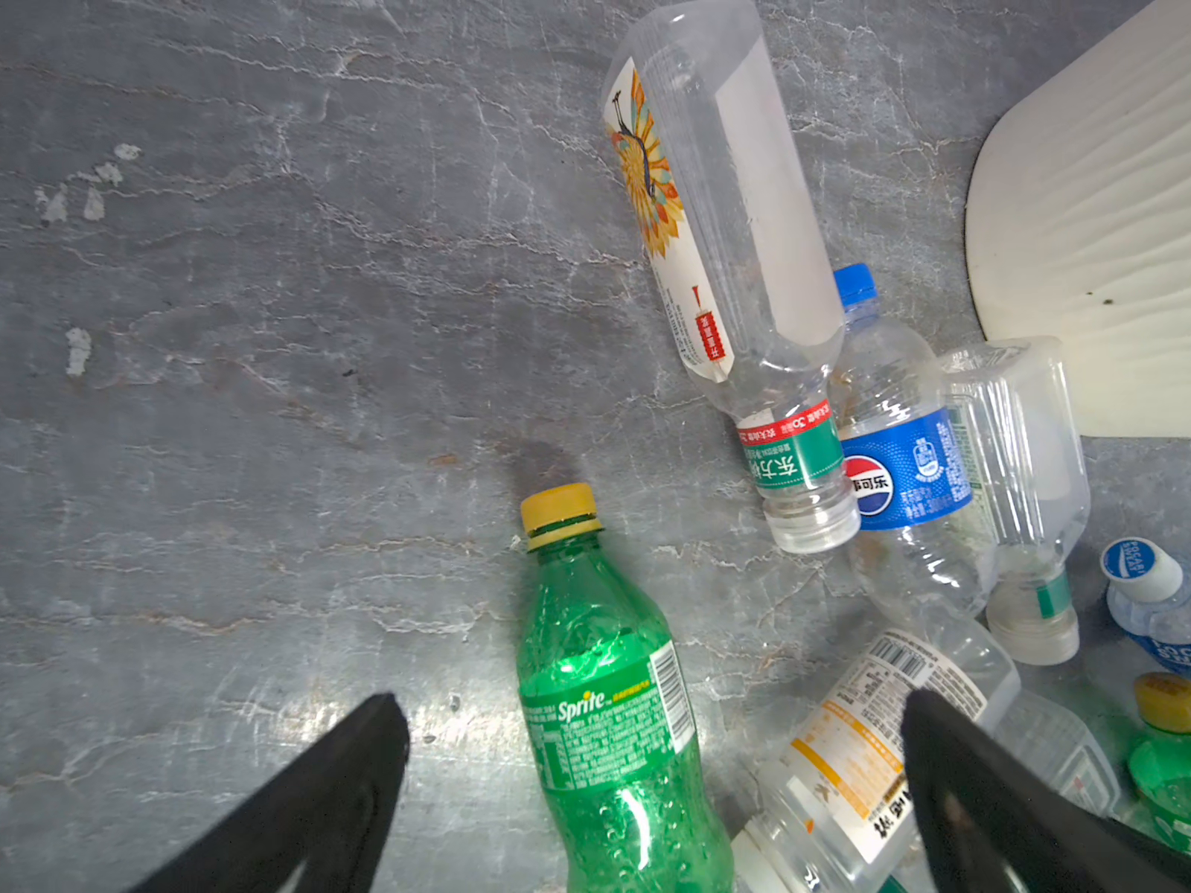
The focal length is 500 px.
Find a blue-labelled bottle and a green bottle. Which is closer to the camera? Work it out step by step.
Blue-labelled bottle: pixel (924, 550), depth ≈ 22.2 cm
Green bottle: pixel (601, 677), depth ≈ 17.1 cm
Comparison: 17.1 < 22.2
Closer to the camera: green bottle
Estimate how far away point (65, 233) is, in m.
0.17
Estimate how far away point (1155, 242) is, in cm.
22.4
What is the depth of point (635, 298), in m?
0.24
